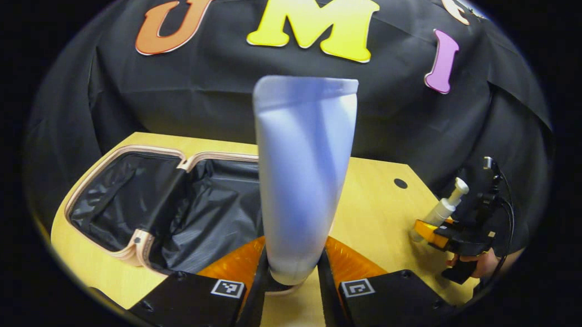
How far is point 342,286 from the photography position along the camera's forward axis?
6.3cm

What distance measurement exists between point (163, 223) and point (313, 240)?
242mm

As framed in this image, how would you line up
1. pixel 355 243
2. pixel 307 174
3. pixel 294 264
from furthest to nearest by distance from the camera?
pixel 355 243, pixel 294 264, pixel 307 174

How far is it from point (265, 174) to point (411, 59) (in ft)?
1.950

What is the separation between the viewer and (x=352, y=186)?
447 mm

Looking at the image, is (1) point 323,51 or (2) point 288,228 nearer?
(2) point 288,228

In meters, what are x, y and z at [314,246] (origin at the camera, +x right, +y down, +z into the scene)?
(0.012, 0.052, 0.087)

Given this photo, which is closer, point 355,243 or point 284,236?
point 284,236

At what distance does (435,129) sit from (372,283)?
720 millimetres

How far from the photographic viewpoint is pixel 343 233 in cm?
31.3

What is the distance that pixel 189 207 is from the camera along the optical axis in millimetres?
272

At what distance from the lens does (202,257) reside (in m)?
0.204

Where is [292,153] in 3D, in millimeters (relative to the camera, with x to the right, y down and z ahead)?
(1, -4, 58)

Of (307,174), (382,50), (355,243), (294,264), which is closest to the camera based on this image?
(307,174)

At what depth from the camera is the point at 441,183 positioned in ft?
2.117

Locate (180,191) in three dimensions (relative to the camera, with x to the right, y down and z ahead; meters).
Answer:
(-0.194, 0.056, 0.261)

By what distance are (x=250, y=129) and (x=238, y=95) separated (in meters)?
0.119

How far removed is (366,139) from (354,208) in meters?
0.279

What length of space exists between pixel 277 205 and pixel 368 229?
34.2 centimetres

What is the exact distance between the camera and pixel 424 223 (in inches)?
10.62

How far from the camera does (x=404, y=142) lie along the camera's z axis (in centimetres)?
54.9

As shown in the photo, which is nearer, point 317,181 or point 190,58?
point 317,181

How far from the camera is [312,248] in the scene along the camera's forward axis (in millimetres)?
88
